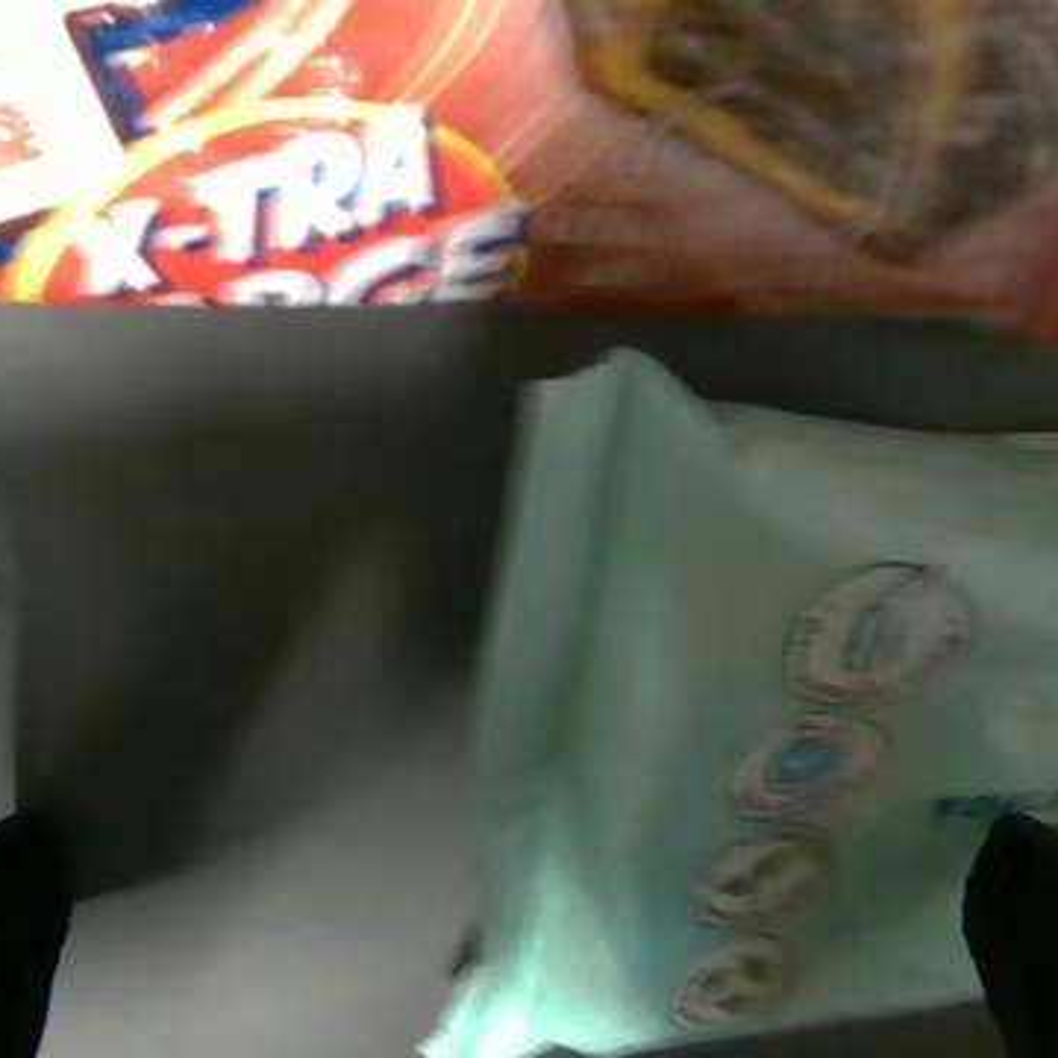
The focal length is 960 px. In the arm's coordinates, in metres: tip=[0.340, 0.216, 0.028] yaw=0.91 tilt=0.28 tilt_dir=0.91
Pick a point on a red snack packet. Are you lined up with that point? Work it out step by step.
Red snack packet: pixel (889, 157)
Going straight down, the gripper lands at: (497, 867)
Gap right in the image: about 0.027 m
Gap up in the image: about 0.066 m
Image right, in the arm's axes = (cos(yaw), sin(yaw)) = (cos(0.91), sin(0.91)) = (0.614, 0.790)
Image up, in the arm's axes = (-sin(yaw), cos(yaw)) = (-0.790, 0.614)
Move = gap right * image right + gap up * image up = 0.027 * (0.614, 0.790) + 0.066 * (-0.790, 0.614) = (-0.036, 0.062) m
Goal = tip + move = (0.340, 0.216) + (-0.036, 0.062) = (0.304, 0.278) m
Length of the move = sqrt((-0.036)^2 + 0.062^2) = 0.072 m
Lined up (within 0.02 m)? 0.072 >= 0.02, so no
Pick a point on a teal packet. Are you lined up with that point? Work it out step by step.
Teal packet: pixel (868, 636)
Going straight down, the gripper lands at: (497, 867)
Gap right in the image: about 0.025 m
Gap up in the image: about 0.032 m
Image right, in the arm's axes = (cos(yaw), sin(yaw)) = (cos(0.91), sin(0.91)) = (0.614, 0.790)
Image up, in the arm's axes = (-sin(yaw), cos(yaw)) = (-0.790, 0.614)
Move = gap right * image right + gap up * image up = 0.025 * (0.614, 0.790) + 0.032 * (-0.790, 0.614) = (-0.010, 0.039) m
Goal = tip + move = (0.340, 0.216) + (-0.010, 0.039) = (0.330, 0.255) m
Length of the move = sqrt((-0.010)^2 + 0.039^2) = 0.040 m
Lined up (within 0.02 m)? 0.040 >= 0.02, so no
